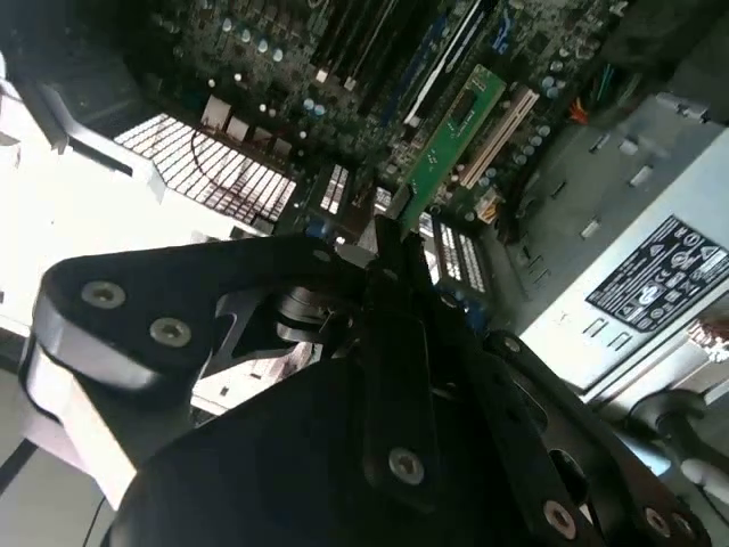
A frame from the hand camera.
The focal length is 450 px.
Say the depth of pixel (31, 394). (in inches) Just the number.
3.1

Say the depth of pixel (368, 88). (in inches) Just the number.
13.6

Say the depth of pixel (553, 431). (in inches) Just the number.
4.1

